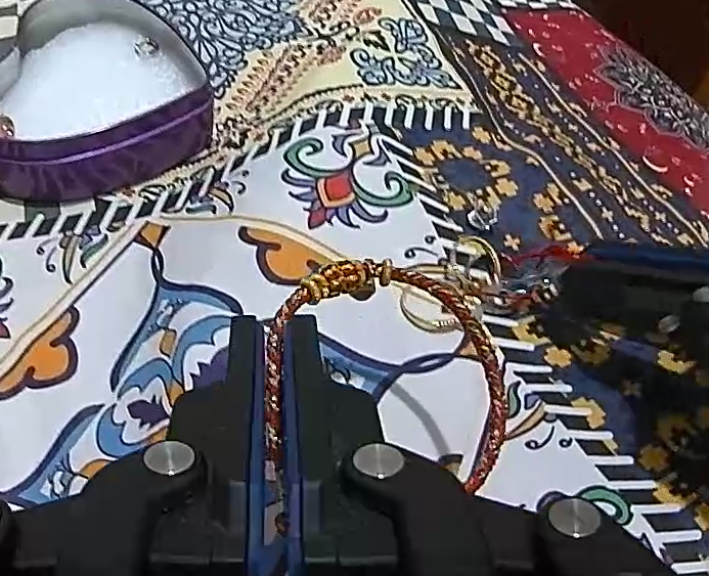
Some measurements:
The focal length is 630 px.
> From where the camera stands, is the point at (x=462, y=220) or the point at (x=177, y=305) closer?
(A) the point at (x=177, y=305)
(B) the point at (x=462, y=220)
A
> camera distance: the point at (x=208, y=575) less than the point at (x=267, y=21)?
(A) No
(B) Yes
B
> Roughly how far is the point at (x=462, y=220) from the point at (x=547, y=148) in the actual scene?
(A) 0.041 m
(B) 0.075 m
B
